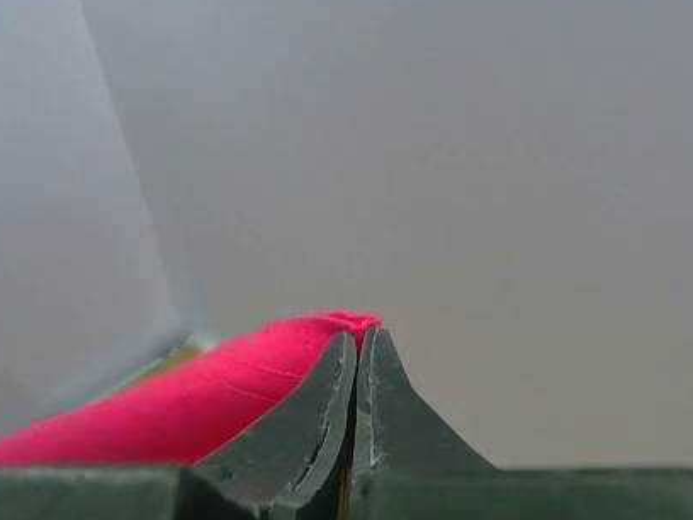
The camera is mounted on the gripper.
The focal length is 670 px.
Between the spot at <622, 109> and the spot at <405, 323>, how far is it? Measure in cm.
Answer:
35.5 cm.
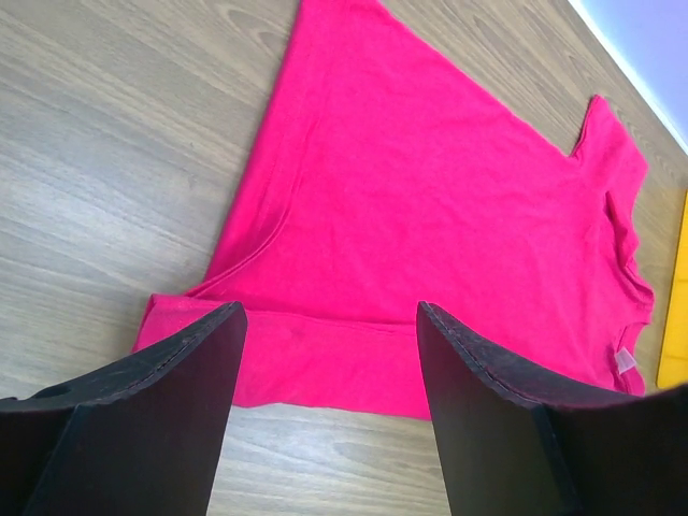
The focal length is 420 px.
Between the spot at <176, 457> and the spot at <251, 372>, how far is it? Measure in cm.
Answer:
22.5 cm.
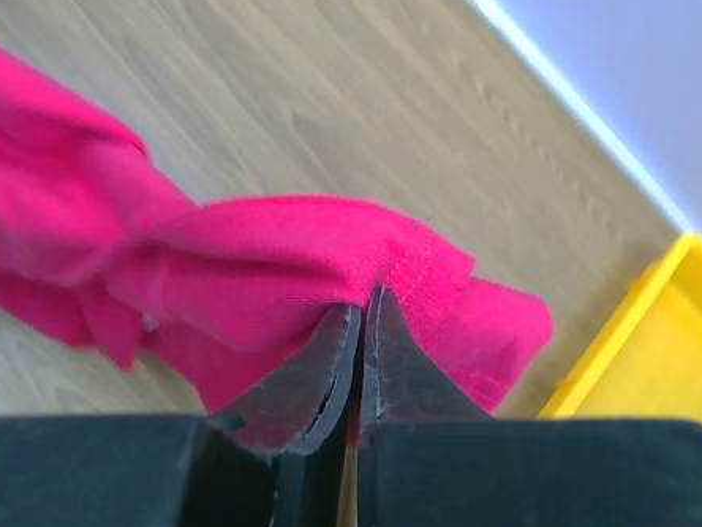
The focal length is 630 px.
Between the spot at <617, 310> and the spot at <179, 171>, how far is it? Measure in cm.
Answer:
40.7 cm.
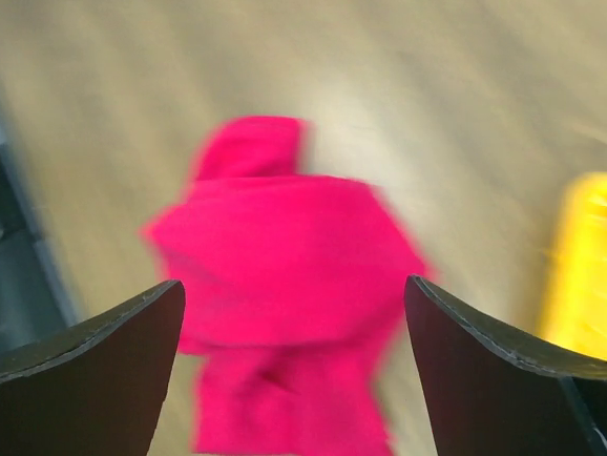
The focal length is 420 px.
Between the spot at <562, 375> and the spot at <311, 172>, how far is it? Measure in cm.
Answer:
31.5 cm.
